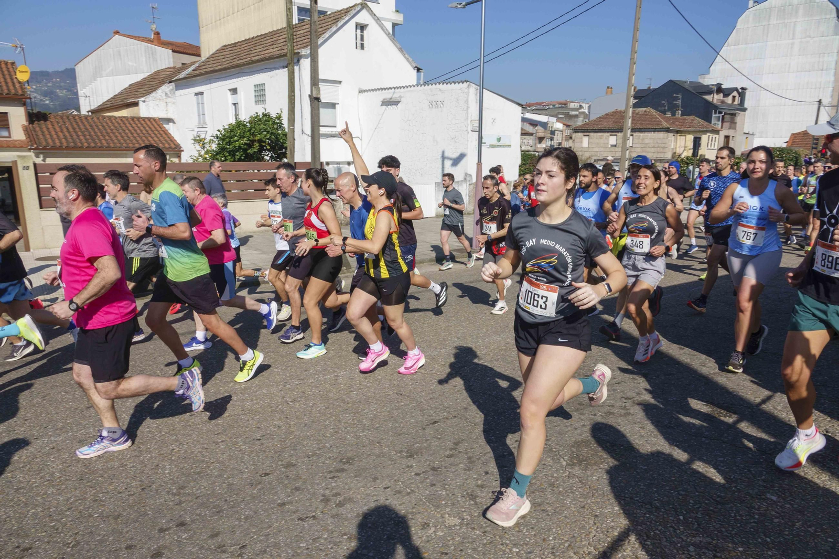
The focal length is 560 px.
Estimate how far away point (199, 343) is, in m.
5.271
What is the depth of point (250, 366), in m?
4.313
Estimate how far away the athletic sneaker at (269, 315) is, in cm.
547.7
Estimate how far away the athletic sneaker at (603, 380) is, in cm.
283.2
